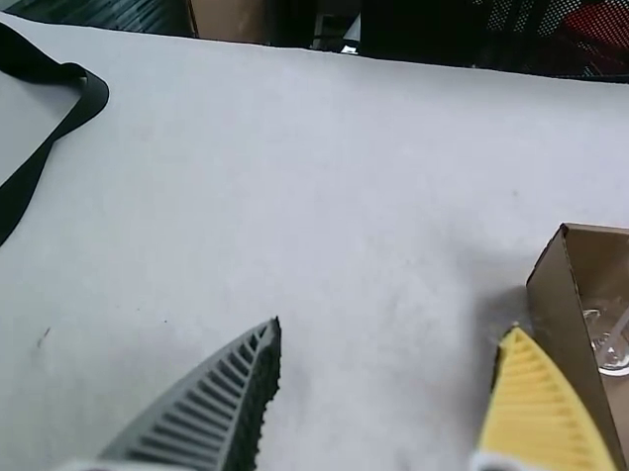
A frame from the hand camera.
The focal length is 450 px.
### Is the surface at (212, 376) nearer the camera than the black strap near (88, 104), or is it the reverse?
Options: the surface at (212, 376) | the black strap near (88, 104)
the surface at (212, 376)

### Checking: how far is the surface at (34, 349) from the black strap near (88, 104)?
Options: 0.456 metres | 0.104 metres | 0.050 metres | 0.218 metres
0.218 metres

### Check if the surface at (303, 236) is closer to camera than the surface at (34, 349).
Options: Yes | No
No

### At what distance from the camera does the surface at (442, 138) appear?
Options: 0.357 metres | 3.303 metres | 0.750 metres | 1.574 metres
0.357 metres

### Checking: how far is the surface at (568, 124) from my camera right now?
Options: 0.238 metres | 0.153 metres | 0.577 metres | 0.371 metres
0.371 metres

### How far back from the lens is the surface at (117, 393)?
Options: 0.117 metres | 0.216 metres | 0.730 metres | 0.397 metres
0.216 metres

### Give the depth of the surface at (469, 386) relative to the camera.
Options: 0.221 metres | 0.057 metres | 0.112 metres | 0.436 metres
0.221 metres

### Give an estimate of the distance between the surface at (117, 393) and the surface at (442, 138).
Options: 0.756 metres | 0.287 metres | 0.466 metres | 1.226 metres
0.287 metres

